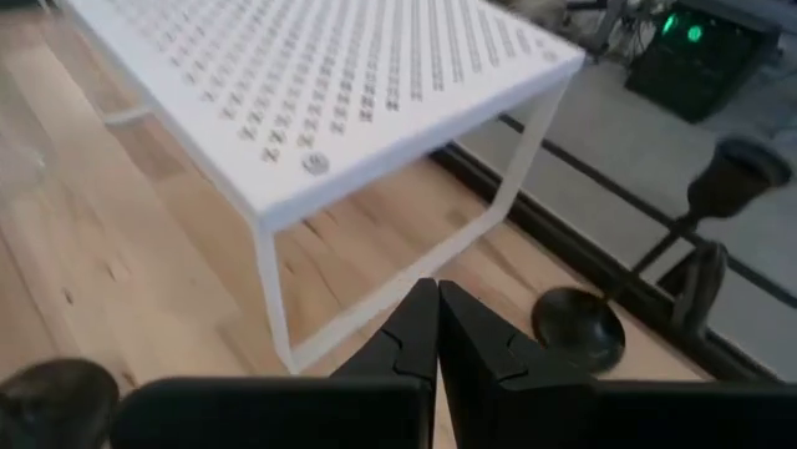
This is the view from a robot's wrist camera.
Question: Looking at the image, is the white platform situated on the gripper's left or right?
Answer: Left for the white platform.

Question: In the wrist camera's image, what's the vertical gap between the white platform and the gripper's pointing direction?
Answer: 1.9 inches up relative to the gripper axis.

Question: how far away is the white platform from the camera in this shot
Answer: 7.3 inches from the camera.

